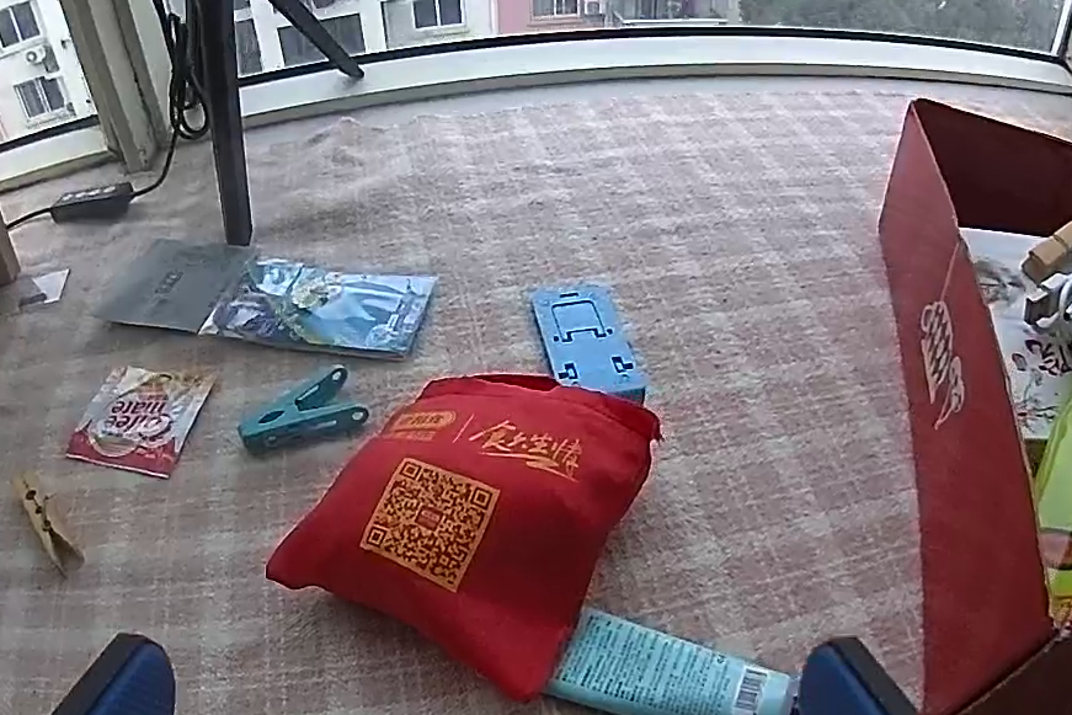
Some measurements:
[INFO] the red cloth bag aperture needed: 8.9 centimeters
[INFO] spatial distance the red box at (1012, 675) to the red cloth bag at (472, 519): 17.3 centimeters
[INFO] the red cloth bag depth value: 23.8 centimeters
